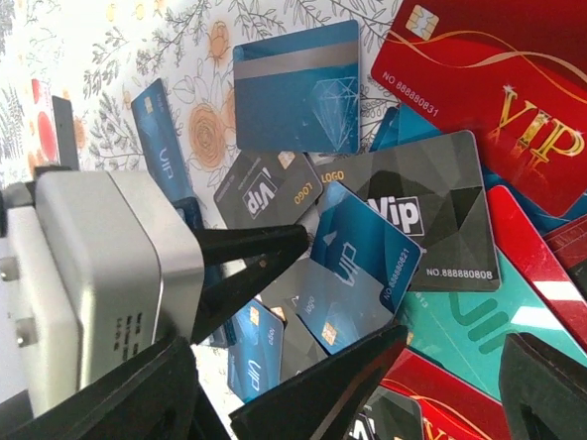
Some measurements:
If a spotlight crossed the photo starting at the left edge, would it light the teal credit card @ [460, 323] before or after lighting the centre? After.
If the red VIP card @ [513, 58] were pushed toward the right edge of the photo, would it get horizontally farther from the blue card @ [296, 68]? Yes.
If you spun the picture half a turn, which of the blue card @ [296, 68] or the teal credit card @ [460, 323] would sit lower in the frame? The blue card.
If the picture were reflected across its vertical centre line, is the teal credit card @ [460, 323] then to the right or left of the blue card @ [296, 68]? Left.
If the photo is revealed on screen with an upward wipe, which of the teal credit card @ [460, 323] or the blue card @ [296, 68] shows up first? The teal credit card.
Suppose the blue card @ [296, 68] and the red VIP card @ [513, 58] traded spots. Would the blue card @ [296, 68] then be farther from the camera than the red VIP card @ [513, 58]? No.
